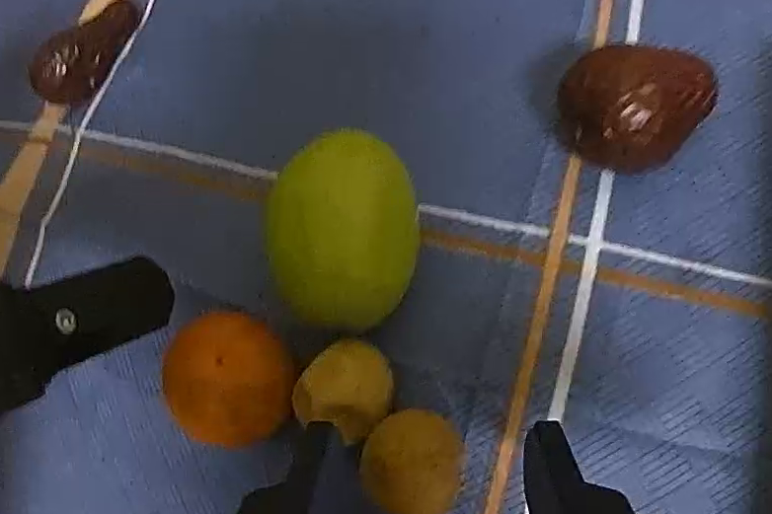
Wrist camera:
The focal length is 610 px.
[request] Judging from the image, how far is the green fruit located at (340, 208) from the small brownish-yellow round fruit located at (411, 467)?
[reply] My estimate is 6 cm.
[request] How broad is the green fruit located at (340, 208)?
[reply] I'd put it at 4 cm.
[request] How far does the dark brown fruit located at (630, 106) lie from the point of view of this shot?
[reply] About 13 cm.
[request] What distance is the small brownish-yellow round fruit located at (411, 467) from the camera at?
[reply] Maybe 13 cm.
